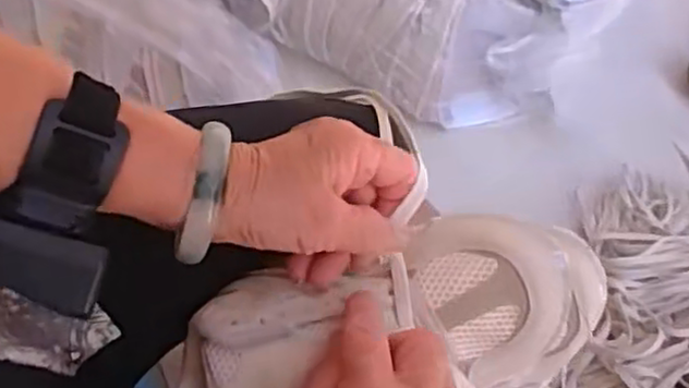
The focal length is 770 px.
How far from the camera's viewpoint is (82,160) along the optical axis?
0.31m

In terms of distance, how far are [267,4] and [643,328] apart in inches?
20.00

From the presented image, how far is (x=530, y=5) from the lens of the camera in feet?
2.90

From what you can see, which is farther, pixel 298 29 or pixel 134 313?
pixel 298 29

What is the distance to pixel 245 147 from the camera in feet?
1.16

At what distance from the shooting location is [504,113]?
3.075 ft

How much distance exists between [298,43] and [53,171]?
57.2cm

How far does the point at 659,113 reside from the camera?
38.38 inches

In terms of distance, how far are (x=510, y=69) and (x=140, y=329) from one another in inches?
23.66

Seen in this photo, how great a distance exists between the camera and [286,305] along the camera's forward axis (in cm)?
39.3

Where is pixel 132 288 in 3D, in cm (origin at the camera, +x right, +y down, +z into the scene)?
(-12.3, 5.4, 43.9)

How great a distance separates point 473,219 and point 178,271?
0.17 metres

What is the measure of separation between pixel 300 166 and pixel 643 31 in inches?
29.96

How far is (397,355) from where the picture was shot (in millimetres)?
355

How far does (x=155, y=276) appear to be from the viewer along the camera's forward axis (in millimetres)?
442

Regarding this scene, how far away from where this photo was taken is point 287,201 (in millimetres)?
340

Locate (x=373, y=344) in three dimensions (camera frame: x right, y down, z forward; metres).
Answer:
(0.012, 0.066, 0.343)

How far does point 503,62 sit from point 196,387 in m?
0.61

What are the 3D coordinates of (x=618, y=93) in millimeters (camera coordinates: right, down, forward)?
(338, -126, 965)
